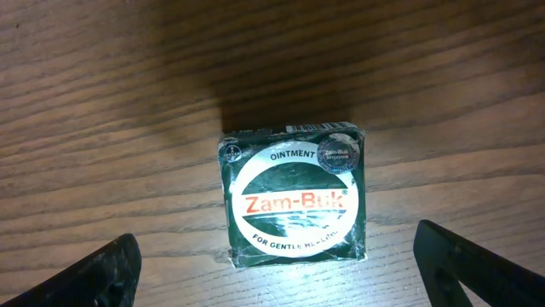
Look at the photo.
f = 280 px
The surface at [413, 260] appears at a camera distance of 0.151m.
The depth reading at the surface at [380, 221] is 0.147m.
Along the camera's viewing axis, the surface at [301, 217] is 0.123m out.
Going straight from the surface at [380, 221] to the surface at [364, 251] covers 0.029m.
